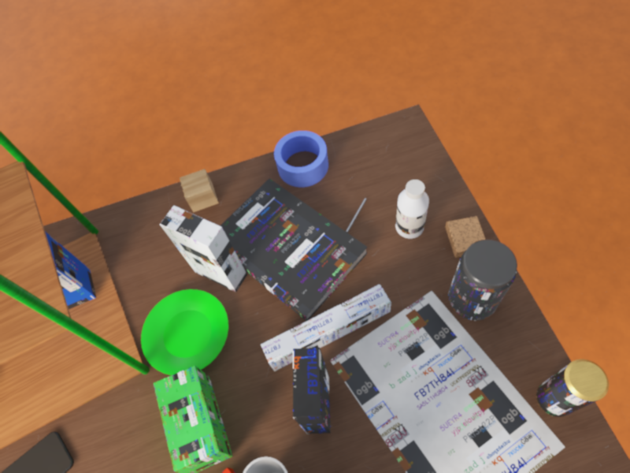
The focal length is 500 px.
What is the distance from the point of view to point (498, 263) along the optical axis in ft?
2.33

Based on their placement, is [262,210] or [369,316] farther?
[262,210]

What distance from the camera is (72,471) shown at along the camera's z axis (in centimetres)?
77.0

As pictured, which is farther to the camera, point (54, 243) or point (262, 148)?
point (262, 148)

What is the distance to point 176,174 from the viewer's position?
1.95m

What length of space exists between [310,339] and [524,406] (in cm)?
33.8

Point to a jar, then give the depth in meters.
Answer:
(482, 279), 0.700 meters

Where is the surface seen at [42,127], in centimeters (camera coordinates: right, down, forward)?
(-117.6, -47.0, 214.7)

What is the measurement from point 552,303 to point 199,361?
1.19 metres

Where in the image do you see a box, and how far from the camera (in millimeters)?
(205,247), 743 millimeters

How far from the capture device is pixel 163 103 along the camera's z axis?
2142mm

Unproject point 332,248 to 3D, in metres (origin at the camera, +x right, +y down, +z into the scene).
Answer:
(0.031, 0.022, 0.882)

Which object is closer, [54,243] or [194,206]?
[54,243]

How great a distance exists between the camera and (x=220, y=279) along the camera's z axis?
86.2 cm

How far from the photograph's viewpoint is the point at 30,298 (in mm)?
542

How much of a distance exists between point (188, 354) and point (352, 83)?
5.099ft

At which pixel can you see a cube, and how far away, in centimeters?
(198,190), 93.7 centimeters

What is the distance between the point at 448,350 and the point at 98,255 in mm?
660

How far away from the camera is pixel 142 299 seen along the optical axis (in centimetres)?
89.8

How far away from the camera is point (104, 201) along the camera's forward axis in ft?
6.31
